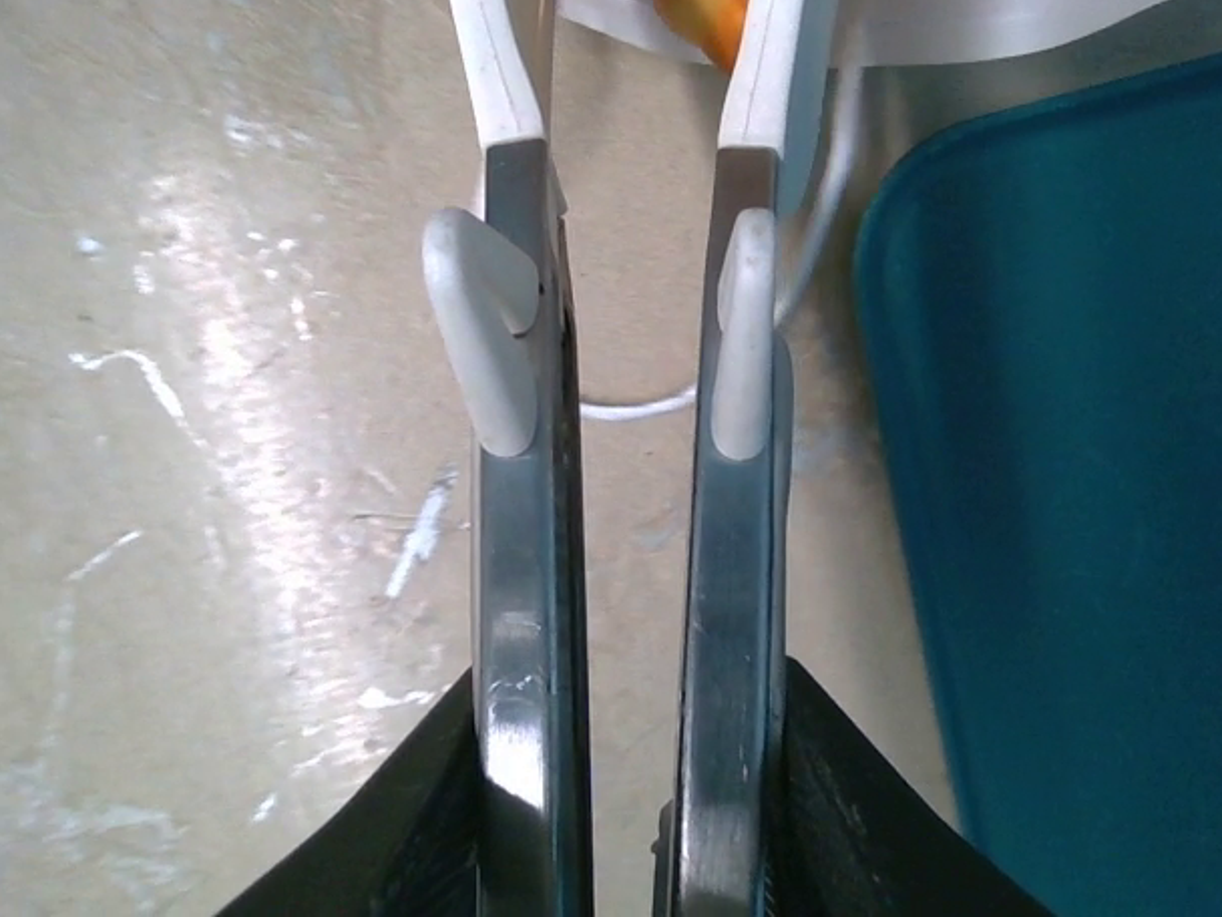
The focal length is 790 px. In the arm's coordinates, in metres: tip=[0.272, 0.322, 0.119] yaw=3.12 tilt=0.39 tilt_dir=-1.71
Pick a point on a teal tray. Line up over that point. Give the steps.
Teal tray: at (1060, 258)
Spot straight below the gripper: (633, 698)
Gap right in the picture: about 0.113 m
Gap up in the picture: about 0.064 m
Picture right, in the arm's axes = (cos(yaw), sin(yaw)) = (cos(3.12), sin(3.12)) = (-1.000, 0.022)
Picture up, in the arm's axes = (-sin(yaw), cos(yaw)) = (-0.022, -1.000)
Move = gap right * picture right + gap up * picture up = 0.113 * (-1.000, 0.022) + 0.064 * (-0.022, -1.000) = (-0.114, -0.062) m
Target = tip + move = (0.272, 0.322) + (-0.114, -0.062) = (0.158, 0.260) m
Length of the move = sqrt((-0.114)^2 + (-0.062)^2) = 0.130 m
Lined up already (within 0.02 m)? 0.130 >= 0.02, so no
